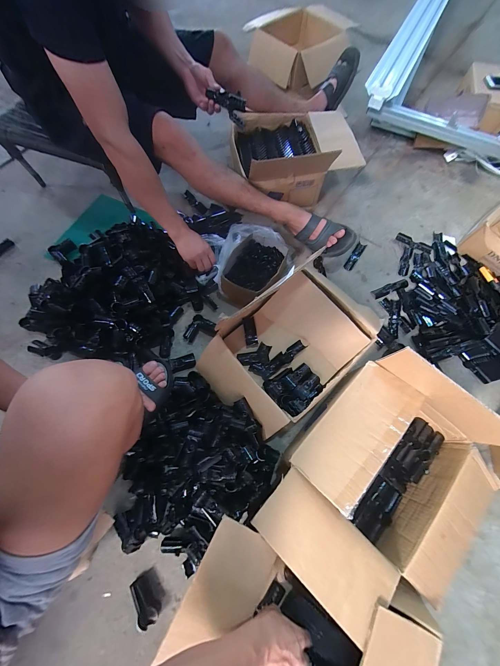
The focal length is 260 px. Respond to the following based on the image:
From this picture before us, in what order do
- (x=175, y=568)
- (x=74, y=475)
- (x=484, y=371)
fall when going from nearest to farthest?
(x=74, y=475) → (x=175, y=568) → (x=484, y=371)

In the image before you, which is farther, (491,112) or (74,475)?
(491,112)

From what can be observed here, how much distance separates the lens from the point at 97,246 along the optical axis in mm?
730

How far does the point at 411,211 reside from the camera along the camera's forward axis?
101.0cm

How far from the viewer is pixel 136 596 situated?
548 mm

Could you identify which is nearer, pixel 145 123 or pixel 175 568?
pixel 175 568

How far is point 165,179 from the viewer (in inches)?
41.48

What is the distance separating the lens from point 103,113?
1.854 ft

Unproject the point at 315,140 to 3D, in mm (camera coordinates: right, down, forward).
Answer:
(251, -740, 996)

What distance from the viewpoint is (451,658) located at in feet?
1.749

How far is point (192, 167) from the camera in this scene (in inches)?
27.07

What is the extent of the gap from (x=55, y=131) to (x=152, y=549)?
110.3 cm

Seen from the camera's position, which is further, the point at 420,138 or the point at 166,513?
the point at 420,138

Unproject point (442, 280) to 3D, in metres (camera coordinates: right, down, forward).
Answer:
(0.627, -0.172, 0.844)

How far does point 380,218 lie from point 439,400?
736 millimetres

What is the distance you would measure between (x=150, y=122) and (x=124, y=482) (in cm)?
89.7

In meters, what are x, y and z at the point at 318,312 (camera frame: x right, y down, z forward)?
(0.181, -0.054, 0.686)

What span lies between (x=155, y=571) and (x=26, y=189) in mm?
1275

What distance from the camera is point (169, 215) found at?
28.81 inches

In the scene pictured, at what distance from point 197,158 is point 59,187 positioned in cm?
62.3

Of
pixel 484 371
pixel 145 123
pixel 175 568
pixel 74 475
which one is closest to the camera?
pixel 74 475

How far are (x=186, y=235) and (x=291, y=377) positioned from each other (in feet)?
1.679

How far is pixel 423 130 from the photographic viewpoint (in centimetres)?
102.9
